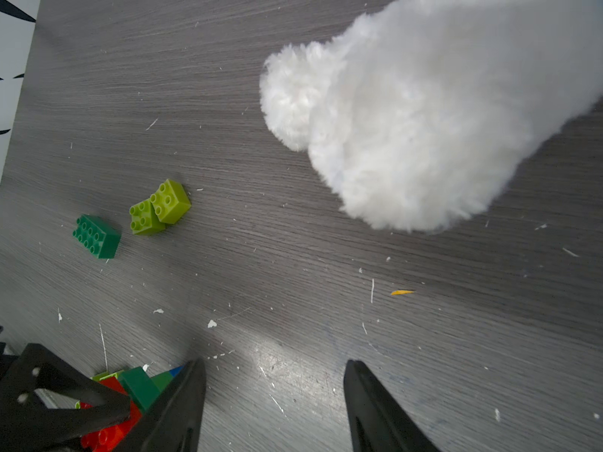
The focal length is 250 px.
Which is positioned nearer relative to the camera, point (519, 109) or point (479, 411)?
point (519, 109)

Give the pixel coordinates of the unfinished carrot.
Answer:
(138, 385)

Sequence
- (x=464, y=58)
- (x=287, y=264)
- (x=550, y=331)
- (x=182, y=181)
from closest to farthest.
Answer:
1. (x=464, y=58)
2. (x=550, y=331)
3. (x=287, y=264)
4. (x=182, y=181)

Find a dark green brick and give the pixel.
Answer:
(97, 236)

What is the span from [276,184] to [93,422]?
207 mm

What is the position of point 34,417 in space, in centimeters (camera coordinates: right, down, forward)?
(-15.1, 10.1, 12.8)

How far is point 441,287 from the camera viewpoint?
0.586ft

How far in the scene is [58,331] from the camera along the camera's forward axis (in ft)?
1.105

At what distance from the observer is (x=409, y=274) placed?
186mm

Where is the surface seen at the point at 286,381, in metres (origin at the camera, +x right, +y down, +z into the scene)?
(-0.014, 0.120, 0.209)

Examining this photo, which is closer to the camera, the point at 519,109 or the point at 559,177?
the point at 519,109

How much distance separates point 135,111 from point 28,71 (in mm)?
408

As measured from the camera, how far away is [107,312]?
302mm

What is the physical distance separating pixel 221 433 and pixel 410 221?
254 millimetres

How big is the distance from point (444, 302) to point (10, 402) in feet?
0.869

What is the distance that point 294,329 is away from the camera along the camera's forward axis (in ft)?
0.694

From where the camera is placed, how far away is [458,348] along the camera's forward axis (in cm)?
17.2

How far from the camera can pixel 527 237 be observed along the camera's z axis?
0.167 metres

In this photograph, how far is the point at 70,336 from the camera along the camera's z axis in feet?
1.067
